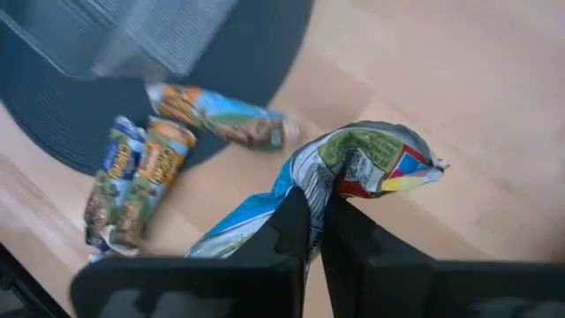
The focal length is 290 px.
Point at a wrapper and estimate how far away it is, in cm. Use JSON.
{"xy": [244, 124], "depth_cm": 22.3}
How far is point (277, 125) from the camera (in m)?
0.223
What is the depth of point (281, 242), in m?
0.065
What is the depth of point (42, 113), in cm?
31.3
